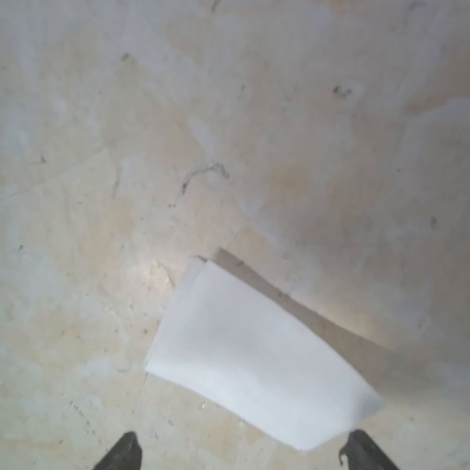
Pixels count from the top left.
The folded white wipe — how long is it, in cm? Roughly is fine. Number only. 9
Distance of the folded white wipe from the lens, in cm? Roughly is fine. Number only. 12
